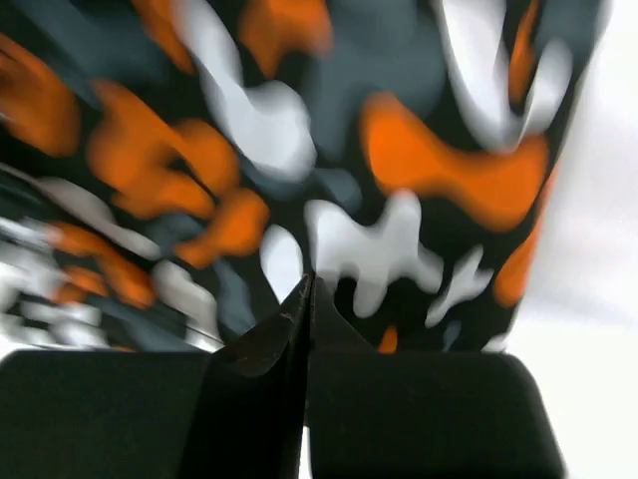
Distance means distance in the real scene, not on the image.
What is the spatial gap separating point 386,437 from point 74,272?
215 mm

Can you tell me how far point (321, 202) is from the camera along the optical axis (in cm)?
16.2

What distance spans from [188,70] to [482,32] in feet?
0.356

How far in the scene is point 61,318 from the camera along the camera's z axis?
8.39 inches

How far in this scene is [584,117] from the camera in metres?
0.143

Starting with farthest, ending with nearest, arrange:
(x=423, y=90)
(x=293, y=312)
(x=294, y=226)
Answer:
1. (x=294, y=226)
2. (x=423, y=90)
3. (x=293, y=312)

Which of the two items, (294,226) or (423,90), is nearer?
(423,90)

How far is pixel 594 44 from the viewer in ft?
0.425

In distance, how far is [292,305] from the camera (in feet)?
0.369

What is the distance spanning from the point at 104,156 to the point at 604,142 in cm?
20.8

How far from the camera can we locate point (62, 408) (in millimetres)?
30

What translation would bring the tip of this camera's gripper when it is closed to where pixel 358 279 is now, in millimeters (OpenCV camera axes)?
(21, 0, 25)

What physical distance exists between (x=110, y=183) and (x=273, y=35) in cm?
10.3

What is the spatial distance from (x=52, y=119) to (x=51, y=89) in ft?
0.042

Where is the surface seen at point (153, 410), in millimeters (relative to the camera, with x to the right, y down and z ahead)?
(-13, 13, 30)

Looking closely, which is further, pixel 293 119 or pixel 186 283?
pixel 186 283

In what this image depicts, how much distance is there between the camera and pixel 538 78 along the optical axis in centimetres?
13.2

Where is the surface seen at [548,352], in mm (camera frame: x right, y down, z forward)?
(100, 52, 170)

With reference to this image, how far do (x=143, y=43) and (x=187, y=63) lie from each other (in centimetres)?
1.9

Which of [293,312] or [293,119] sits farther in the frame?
[293,119]

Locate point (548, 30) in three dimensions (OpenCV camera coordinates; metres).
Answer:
(0.074, -0.068, 0.125)

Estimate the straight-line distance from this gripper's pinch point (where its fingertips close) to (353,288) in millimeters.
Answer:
33

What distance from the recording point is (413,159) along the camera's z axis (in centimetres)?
14.7

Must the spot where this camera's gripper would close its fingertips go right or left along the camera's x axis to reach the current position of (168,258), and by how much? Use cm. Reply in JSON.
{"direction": "left", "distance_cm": 7.3}

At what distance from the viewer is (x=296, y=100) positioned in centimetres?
14.7

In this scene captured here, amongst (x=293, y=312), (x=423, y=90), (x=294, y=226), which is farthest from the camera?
(x=294, y=226)

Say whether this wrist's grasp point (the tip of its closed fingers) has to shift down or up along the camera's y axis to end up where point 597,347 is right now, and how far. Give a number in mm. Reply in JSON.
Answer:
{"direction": "down", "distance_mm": 29}
